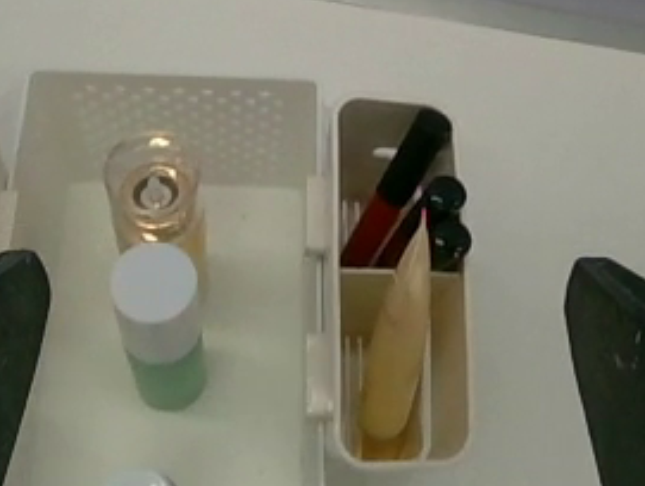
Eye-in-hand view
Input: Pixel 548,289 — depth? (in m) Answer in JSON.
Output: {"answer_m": 0.461}
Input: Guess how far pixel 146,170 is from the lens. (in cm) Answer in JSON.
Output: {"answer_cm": 35.0}
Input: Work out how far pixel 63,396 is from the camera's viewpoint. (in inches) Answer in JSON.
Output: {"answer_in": 16.5}
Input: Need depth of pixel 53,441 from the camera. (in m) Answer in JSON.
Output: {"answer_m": 0.410}
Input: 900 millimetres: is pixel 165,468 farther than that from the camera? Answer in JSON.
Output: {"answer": false}
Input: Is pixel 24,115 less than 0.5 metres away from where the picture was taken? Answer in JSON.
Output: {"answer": true}
